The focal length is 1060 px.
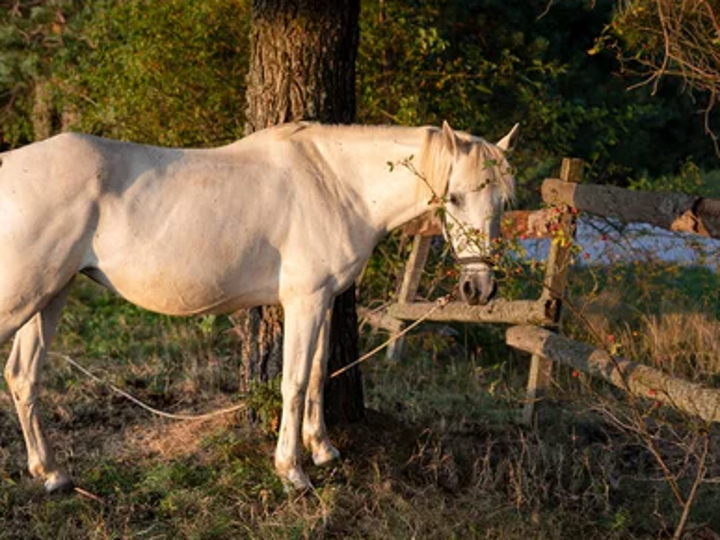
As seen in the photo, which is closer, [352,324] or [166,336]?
[352,324]

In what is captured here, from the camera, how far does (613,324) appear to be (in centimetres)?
953

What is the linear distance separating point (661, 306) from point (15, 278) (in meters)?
6.61

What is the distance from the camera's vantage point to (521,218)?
6744 mm

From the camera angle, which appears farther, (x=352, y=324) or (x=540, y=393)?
(x=540, y=393)

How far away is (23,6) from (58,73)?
9.18ft

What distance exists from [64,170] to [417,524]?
220cm

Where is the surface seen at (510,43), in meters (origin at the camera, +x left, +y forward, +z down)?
(-1.46, 10.36, -2.19)

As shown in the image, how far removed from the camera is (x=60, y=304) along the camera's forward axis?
5154mm

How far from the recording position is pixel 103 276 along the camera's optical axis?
4.93 metres

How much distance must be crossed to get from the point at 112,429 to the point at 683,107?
17.2 meters

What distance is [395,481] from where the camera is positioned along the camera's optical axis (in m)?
5.25

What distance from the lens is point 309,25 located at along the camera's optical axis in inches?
224

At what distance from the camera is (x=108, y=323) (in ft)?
30.0

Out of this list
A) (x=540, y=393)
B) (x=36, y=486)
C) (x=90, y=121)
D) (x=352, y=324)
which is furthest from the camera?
(x=90, y=121)

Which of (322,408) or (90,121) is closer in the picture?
(322,408)

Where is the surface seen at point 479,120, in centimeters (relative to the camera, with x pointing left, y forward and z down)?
(-95, 858, -120)

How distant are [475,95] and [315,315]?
4.66m

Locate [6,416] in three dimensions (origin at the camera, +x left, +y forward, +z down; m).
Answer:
(2.14, 6.33, 0.89)

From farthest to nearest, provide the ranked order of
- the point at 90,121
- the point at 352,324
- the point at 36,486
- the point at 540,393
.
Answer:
the point at 90,121, the point at 540,393, the point at 352,324, the point at 36,486

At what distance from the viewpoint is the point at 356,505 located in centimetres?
491

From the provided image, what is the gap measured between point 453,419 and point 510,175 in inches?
89.4

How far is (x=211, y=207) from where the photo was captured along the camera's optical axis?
194 inches
